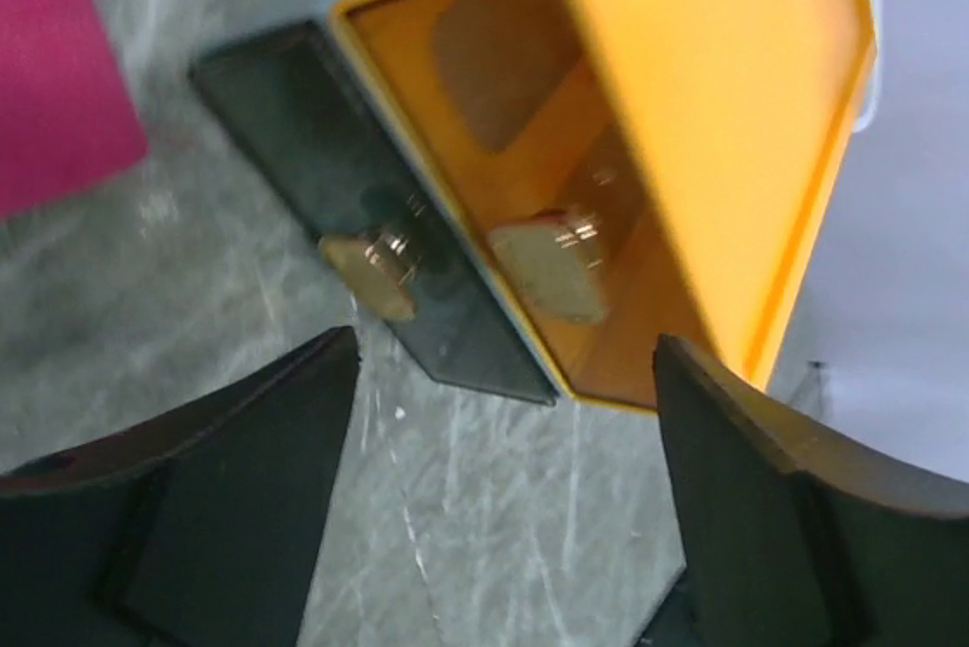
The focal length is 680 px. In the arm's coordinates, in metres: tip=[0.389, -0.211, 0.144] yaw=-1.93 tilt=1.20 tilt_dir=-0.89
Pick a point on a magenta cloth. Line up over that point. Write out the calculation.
Magenta cloth: at (58, 122)
Going straight down, the gripper lands at: (213, 326)
Offset right in the picture ≈ -0.056 m
Offset up in the picture ≈ 0.054 m
Picture right, in the arm's axes = (cos(yaw), sin(yaw)) = (cos(-1.93), sin(-1.93)) = (-0.352, -0.936)
Picture up, in the arm's axes = (-sin(yaw), cos(yaw)) = (0.936, -0.352)
Move = offset right × picture right + offset up × picture up = -0.056 × (-0.352, -0.936) + 0.054 × (0.936, -0.352) = (0.070, 0.033) m
Goal = tip + move = (0.389, -0.211) + (0.070, 0.033) = (0.459, -0.178) m
Distance to move = √(0.070² + 0.033²) = 0.077 m
Lined up to begin with (within 0.02 m)? 0.077 ≥ 0.02, so no
